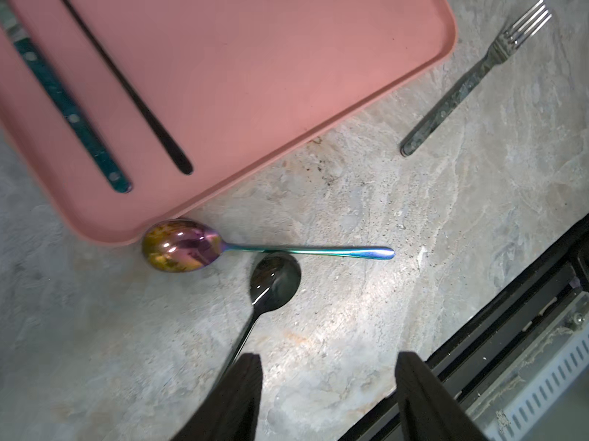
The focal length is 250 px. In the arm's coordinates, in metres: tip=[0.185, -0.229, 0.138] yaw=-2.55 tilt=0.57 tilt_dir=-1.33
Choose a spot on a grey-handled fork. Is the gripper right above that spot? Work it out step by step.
Grey-handled fork: at (513, 35)
Going straight down, the gripper lands at: (298, 292)
Error right in the image ≈ 0.245 m
Error up in the image ≈ 0.264 m
Image right, in the arm's axes = (cos(yaw), sin(yaw)) = (cos(-2.55), sin(-2.55)) = (-0.830, -0.558)
Image up, in the arm's axes = (-sin(yaw), cos(yaw)) = (0.558, -0.830)
Move = error right × image right + error up × image up = 0.245 × (-0.830, -0.558) + 0.264 × (0.558, -0.830) = (-0.056, -0.356) m
Goal = tip + move = (0.185, -0.229) + (-0.056, -0.356) = (0.129, -0.585) m
Distance to move = √((-0.056)² + (-0.356)²) = 0.360 m
Lined up (within 0.02 m)? 0.360 ≥ 0.02, so no
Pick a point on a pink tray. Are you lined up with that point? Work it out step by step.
Pink tray: at (248, 74)
Going straight down, the gripper lands at: (298, 292)
Error right in the image ≈ -0.044 m
Error up in the image ≈ 0.182 m
Image right, in the arm's axes = (cos(yaw), sin(yaw)) = (cos(-2.55), sin(-2.55)) = (-0.830, -0.558)
Image up, in the arm's axes = (-sin(yaw), cos(yaw)) = (0.558, -0.830)
Move = error right × image right + error up × image up = -0.044 × (-0.830, -0.558) + 0.182 × (0.558, -0.830) = (0.138, -0.127) m
Goal = tip + move = (0.185, -0.229) + (0.138, -0.127) = (0.323, -0.356) m
Distance to move = √(0.138² + (-0.127)²) = 0.188 m
Lined up (within 0.02 m)? 0.188 ≥ 0.02, so no
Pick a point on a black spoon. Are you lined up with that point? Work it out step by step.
Black spoon: at (275, 280)
Going straight down, the gripper lands at: (298, 292)
Error right in the image ≈ -0.020 m
Error up in the image ≈ 0.013 m
Image right, in the arm's axes = (cos(yaw), sin(yaw)) = (cos(-2.55), sin(-2.55)) = (-0.830, -0.558)
Image up, in the arm's axes = (-sin(yaw), cos(yaw)) = (0.558, -0.830)
Move = error right × image right + error up × image up = -0.020 × (-0.830, -0.558) + 0.013 × (0.558, -0.830) = (0.024, 0.000) m
Goal = tip + move = (0.185, -0.229) + (0.024, 0.000) = (0.209, -0.229) m
Distance to move = √(0.024² + 0.000²) = 0.024 m
Lined up (within 0.02 m)? 0.024 ≥ 0.02, so no
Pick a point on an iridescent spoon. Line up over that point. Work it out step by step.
Iridescent spoon: at (182, 245)
Going straight down, the gripper lands at: (298, 292)
Error right in the image ≈ -0.088 m
Error up in the image ≈ 0.041 m
Image right, in the arm's axes = (cos(yaw), sin(yaw)) = (cos(-2.55), sin(-2.55)) = (-0.830, -0.558)
Image up, in the arm's axes = (-sin(yaw), cos(yaw)) = (0.558, -0.830)
Move = error right × image right + error up × image up = -0.088 × (-0.830, -0.558) + 0.041 × (0.558, -0.830) = (0.096, 0.015) m
Goal = tip + move = (0.185, -0.229) + (0.096, 0.015) = (0.281, -0.214) m
Distance to move = √(0.096² + 0.015²) = 0.097 m
Lined up to begin with (within 0.02 m)? 0.097 ≥ 0.02, so no
